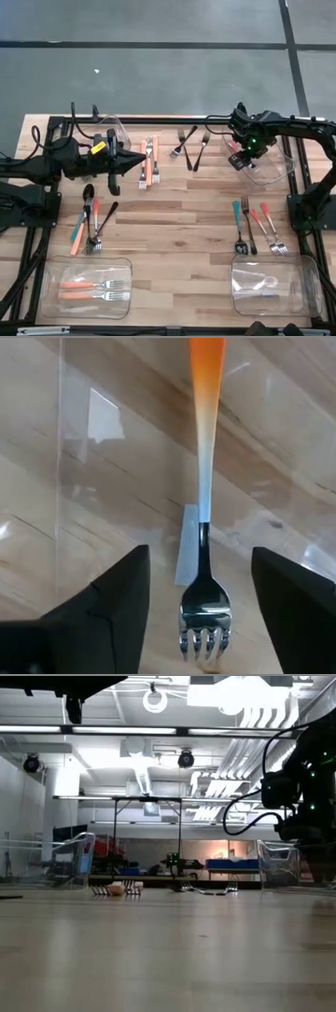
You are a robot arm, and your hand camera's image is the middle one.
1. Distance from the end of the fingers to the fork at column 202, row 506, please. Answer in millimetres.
20
